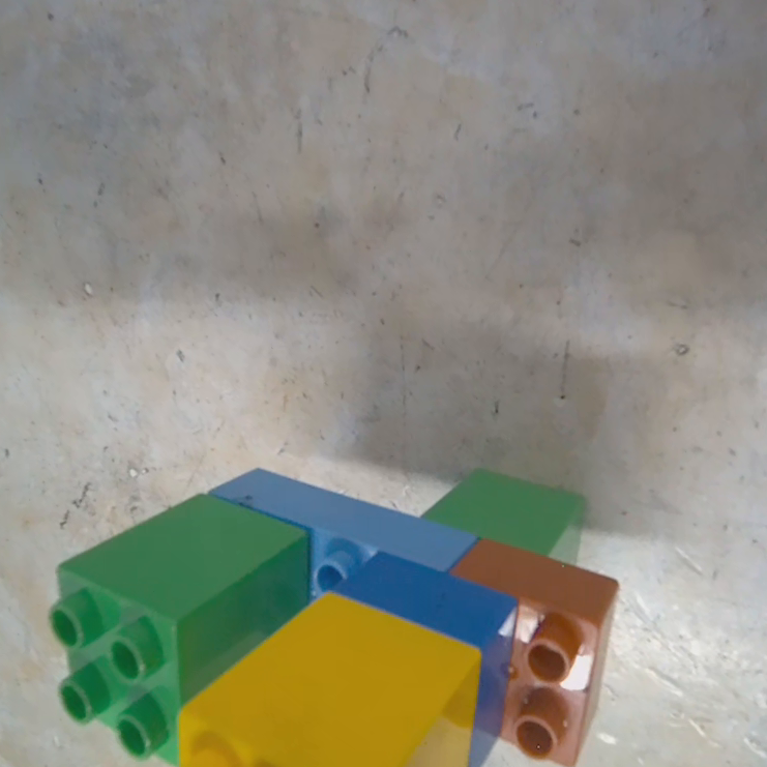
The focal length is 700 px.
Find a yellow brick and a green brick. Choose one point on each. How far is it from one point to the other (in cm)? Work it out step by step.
Yellow brick: at (328, 732), depth ≈ 8.9 cm
Green brick: at (514, 512), depth ≈ 17.3 cm
Offset in the image plane ≈ 3.8 cm
Depth offset = 17.3 - 8.9 = 8.4 cm
Straight-line distance = sqrt(offset in the image plane^2 + depth offset^2) = sqrt(3.8^2 + 8.4^2) = 9.2 cm
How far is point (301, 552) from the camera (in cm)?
14.0
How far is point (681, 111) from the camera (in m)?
0.157
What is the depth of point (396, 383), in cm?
20.5
